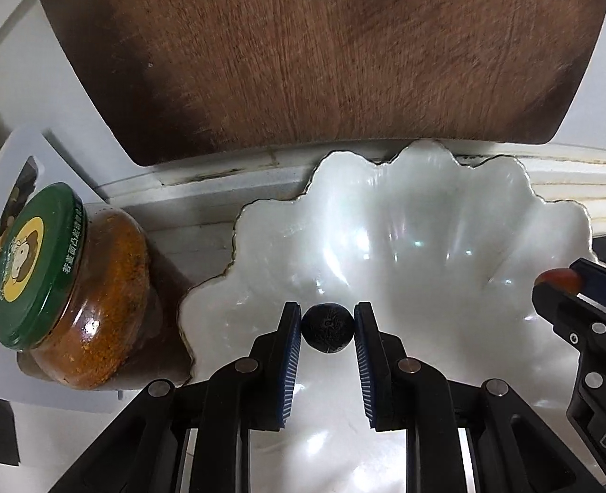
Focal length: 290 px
Q1. Given point (287, 212) and point (96, 262), return the one farther from the camera.
A1. point (287, 212)

Q2. How far away from the viewer does point (403, 70) sit?
A2. 10.5 cm

Q3. Determine the distance from point (287, 212) to point (403, 70).
A3. 10.1 cm

